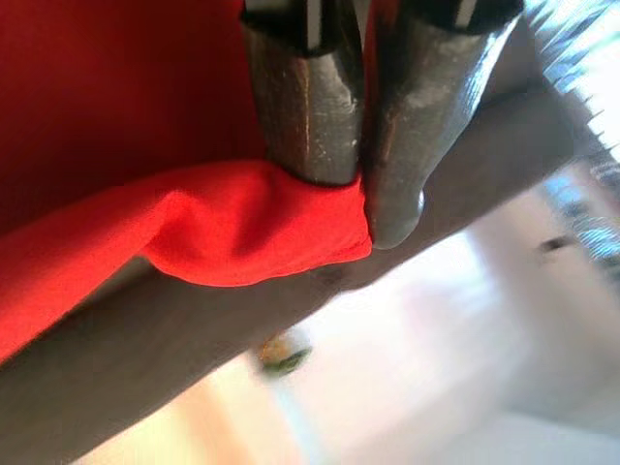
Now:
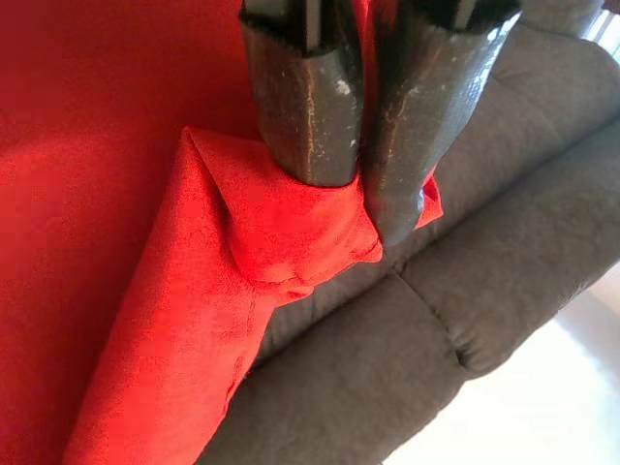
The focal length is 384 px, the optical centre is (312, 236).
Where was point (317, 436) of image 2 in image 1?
[190, 343]
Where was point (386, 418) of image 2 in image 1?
[250, 336]
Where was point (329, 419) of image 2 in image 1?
[202, 332]
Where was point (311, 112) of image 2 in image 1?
moved
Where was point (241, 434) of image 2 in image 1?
[129, 333]
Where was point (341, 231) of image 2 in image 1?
moved
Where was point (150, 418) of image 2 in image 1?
out of view
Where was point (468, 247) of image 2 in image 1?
hidden
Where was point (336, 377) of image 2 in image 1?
[214, 301]
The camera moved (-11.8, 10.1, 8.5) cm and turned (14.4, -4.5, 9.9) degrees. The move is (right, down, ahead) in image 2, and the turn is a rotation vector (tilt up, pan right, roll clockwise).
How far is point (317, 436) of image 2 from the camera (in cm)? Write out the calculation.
In image 1: (190, 343)
Lens distortion: small
Corrected for the turn = (190, 343) rotated by (-14.4, 4.5, -9.9) degrees = (241, 473)
Shift in x = 241 - 317 = -76 px
Pixels from centre = 241 - 312 = -71 px
Depth = (focal length * move right - pixels from centre * move ahead) / shift = (384 * (-11.8) - (-71) * 8.5) / (-76) = (-4531.2 - (-603.5)) / (-76) = -3927.7 / (-76) = 51.7 cm
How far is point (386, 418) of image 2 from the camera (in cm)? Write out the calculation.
In image 1: (250, 336)
Lens distortion: small
Corrected for the turn = (250, 336) rotated by (-14.4, 4.5, -9.9) degrees = (304, 455)
Shift in x = 304 - 386 = -82 px
Pixels from centre = 304 - 312 = -8 px
Depth = (focal length * move right - pixels from centre * move ahead) / shift = (384 * (-11.8) - (-8) * 8.5) / (-82) = (-4531.2 - (-68)) / (-82) = -4463.2 / (-82) = 54.4 cm
